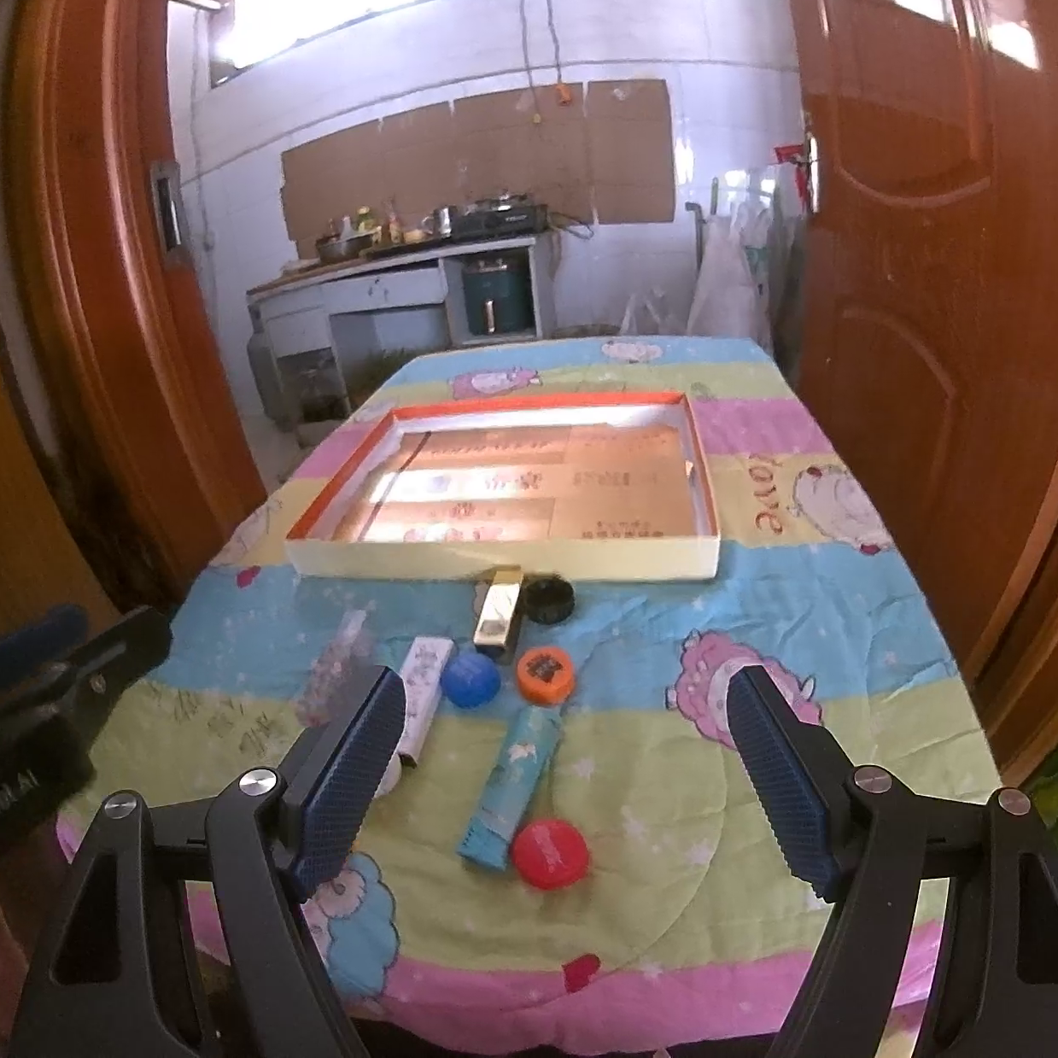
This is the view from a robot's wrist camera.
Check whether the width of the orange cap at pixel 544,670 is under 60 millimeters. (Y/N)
Y
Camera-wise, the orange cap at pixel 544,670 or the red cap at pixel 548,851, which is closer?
red cap
